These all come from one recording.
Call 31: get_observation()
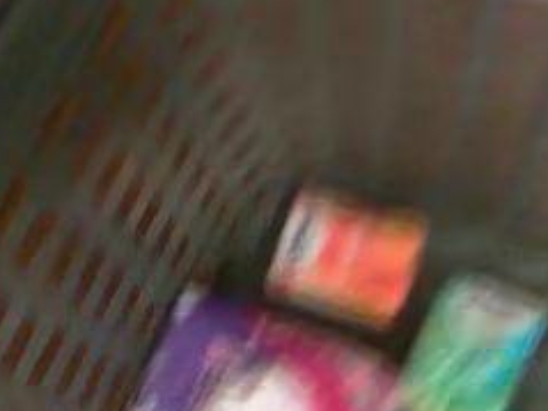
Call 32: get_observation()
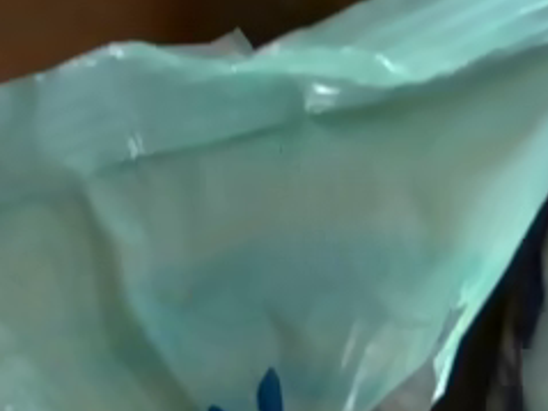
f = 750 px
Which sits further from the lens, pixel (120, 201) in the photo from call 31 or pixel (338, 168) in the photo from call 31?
pixel (338, 168) in the photo from call 31
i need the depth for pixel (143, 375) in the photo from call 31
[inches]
14.5
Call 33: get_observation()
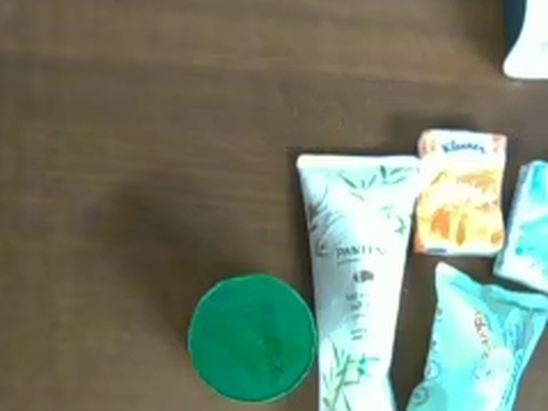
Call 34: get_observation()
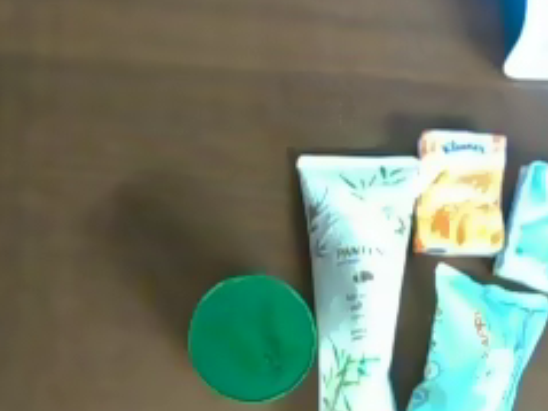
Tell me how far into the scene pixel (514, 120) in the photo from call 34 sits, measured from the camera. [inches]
19.8
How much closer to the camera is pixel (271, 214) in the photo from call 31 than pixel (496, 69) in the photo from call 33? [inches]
2.6
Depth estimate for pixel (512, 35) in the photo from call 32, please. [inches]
5.3
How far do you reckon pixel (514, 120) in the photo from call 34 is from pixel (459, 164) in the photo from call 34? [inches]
2.6
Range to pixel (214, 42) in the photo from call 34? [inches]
19.6
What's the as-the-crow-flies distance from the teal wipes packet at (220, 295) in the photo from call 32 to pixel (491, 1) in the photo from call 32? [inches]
2.7
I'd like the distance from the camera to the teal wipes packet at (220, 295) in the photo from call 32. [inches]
4.7
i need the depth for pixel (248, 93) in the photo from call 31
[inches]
15.0
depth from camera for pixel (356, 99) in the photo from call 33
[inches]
19.6
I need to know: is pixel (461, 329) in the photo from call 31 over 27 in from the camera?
No.
